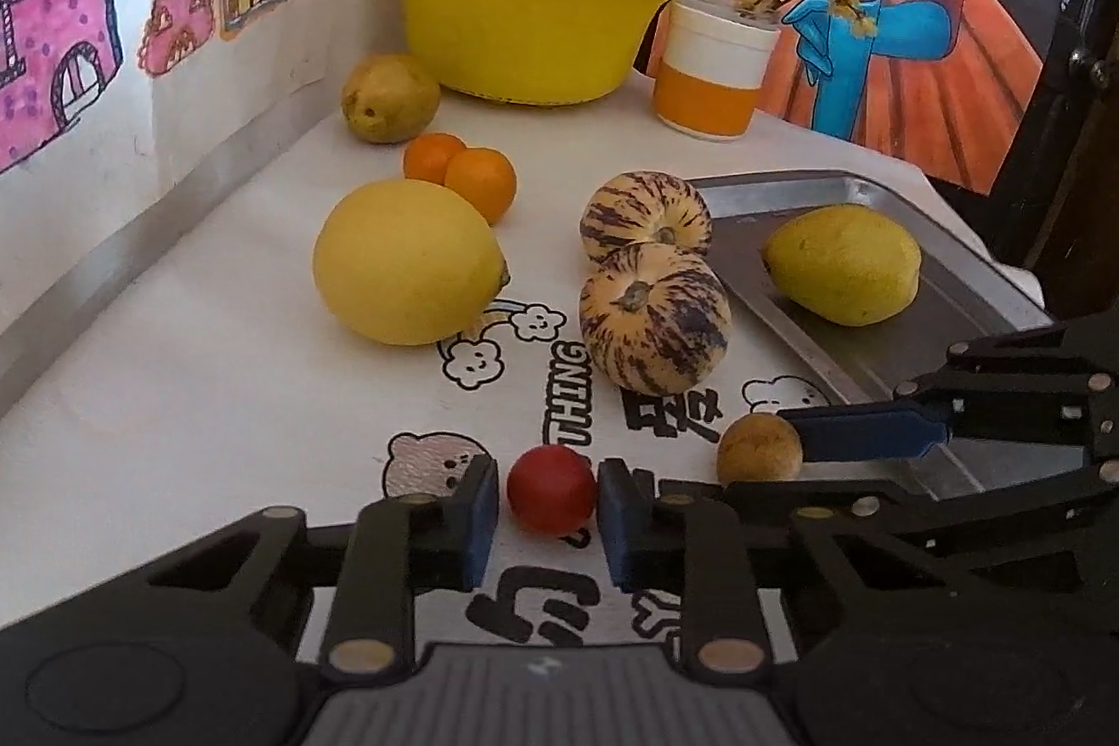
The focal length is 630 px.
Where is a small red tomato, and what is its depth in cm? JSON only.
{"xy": [551, 488], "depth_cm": 15.0}
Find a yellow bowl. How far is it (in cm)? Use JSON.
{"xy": [534, 30], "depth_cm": 35.2}
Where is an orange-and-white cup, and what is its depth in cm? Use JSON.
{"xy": [716, 72], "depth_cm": 40.2}
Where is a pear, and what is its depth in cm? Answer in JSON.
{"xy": [389, 98], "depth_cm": 31.2}
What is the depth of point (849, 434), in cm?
17.5
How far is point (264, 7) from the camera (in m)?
0.242
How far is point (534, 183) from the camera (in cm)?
32.9
